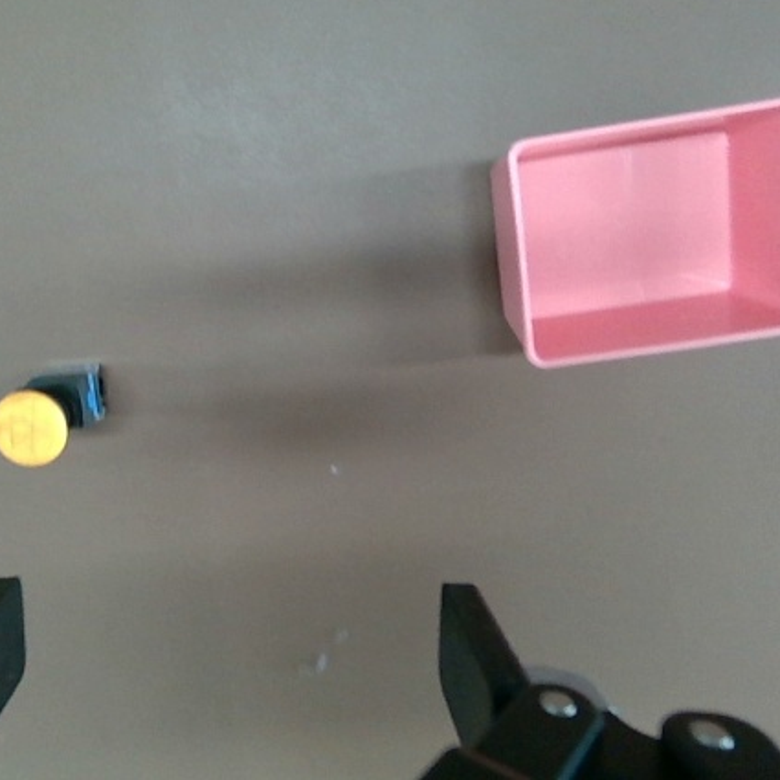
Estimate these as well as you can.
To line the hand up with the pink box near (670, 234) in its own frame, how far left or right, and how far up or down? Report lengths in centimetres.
23 centimetres to the right / 9 centimetres up
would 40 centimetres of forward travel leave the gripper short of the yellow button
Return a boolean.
false
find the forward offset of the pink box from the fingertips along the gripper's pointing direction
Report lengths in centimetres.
24 centimetres
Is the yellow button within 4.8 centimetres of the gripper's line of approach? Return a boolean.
false
